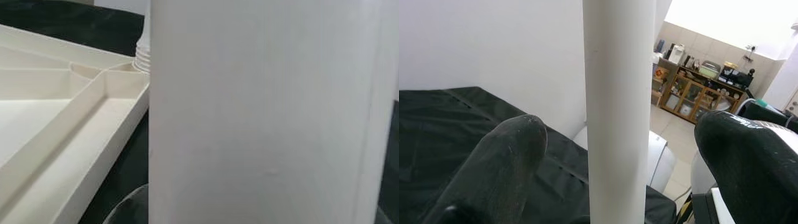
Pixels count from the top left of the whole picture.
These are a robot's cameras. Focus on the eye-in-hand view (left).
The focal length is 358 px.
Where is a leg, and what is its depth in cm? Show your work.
Position in the image: (270, 168)
Edges: (148, 158), (383, 160)
Span in the image = √((383 - 148)² + (160 - 158)²) = 235 px
True span ≈ 3.8 cm
Distance from the camera = focal length × true span / span in the image = 358 × 3.8 / 235 = 5.8 cm
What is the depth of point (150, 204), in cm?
6.1
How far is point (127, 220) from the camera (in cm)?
6.8
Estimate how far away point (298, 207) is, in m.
0.05
